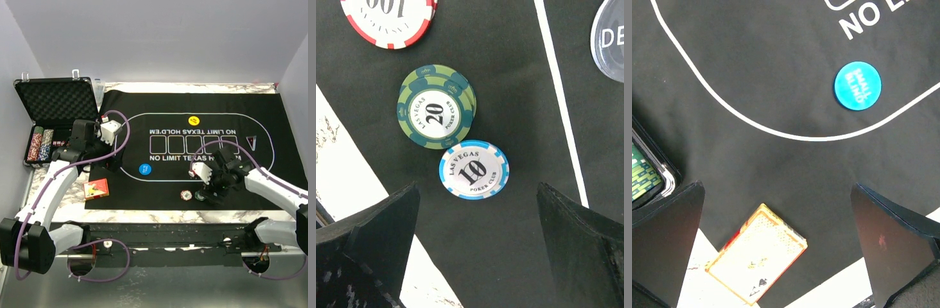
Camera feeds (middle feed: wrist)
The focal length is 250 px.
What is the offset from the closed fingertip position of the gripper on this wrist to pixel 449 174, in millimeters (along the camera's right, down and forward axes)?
(-17, -8, 5)

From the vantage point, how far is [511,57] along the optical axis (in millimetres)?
129

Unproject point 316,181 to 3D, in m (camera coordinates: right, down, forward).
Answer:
(-0.101, 0.018, 0.171)

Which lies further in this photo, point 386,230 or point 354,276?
point 386,230

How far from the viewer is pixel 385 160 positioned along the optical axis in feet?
0.527

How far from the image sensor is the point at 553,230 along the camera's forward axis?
109mm

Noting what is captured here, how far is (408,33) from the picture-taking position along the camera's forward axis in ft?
0.388

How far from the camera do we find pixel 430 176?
0.539ft

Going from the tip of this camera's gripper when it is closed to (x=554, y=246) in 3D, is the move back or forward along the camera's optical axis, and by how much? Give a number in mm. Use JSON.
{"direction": "back", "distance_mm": 41}

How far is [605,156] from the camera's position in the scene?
0.152m

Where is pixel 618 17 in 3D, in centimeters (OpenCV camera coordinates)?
(7.2, -6.6, 11.6)

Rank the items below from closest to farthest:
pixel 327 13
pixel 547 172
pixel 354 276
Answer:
pixel 354 276 → pixel 327 13 → pixel 547 172

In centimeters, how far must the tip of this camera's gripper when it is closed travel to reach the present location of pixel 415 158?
4.3

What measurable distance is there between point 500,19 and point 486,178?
0.287ft

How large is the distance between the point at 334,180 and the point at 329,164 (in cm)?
1.2

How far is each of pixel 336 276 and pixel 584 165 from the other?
0.463 ft

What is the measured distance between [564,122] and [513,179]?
1.89 inches

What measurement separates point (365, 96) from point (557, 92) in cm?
10.6

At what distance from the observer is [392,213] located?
10.9 cm

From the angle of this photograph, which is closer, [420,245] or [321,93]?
[321,93]

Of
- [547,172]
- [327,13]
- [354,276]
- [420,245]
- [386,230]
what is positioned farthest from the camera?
[420,245]

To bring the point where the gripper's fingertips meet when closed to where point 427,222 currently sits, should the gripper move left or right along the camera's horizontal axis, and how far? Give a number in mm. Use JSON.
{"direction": "left", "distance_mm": 35}

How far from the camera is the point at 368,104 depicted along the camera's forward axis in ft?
0.475

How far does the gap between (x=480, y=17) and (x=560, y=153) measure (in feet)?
0.293

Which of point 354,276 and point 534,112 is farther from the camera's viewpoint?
point 534,112

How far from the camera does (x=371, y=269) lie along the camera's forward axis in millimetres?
90

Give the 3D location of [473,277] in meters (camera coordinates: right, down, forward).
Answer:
(0.003, 0.103, 0.208)
